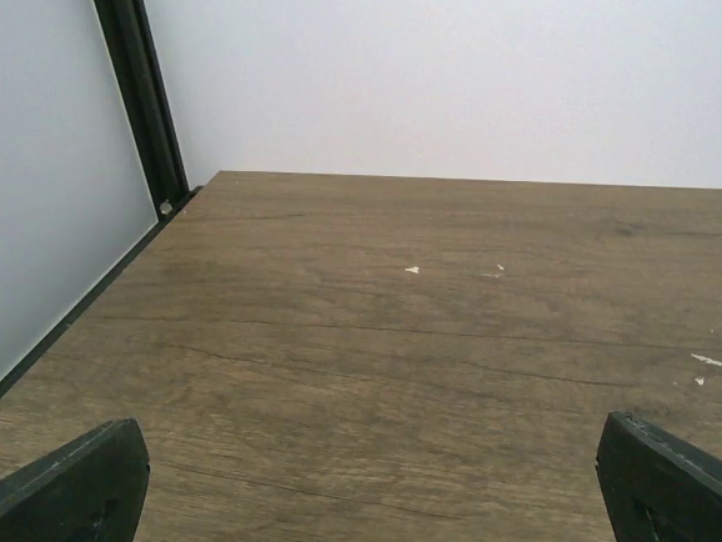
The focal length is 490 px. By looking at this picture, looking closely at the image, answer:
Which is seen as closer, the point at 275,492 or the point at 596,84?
the point at 275,492

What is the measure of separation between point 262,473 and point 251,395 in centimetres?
4.9

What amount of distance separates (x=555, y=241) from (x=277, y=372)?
238 millimetres

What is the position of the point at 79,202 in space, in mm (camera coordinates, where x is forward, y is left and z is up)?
(414, 238, 58)

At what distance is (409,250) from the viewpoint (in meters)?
0.38

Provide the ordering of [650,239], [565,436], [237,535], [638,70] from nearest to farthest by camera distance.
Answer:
[237,535]
[565,436]
[650,239]
[638,70]

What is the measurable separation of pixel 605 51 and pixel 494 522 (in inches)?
14.99

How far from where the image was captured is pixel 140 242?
494 mm

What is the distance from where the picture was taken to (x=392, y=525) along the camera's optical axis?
0.655ft

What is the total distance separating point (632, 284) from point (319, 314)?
214mm

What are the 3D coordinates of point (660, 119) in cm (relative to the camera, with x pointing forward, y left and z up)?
(42.4, -26.5, 13.4)

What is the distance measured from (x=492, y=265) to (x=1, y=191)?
0.35 meters

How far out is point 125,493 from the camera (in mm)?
87

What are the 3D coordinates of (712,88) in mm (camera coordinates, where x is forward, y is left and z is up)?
(404, -297, 155)

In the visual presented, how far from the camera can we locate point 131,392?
0.27m

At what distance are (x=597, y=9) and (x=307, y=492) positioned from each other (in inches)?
16.18

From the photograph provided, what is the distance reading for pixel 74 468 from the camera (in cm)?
7.4

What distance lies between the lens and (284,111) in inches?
18.70

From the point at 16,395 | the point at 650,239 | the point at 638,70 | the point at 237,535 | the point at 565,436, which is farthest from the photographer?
the point at 638,70

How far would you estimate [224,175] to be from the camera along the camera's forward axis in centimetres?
51.3

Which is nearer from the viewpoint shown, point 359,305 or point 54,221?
point 359,305

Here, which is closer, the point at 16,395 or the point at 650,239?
the point at 16,395

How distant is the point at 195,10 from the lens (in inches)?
17.09
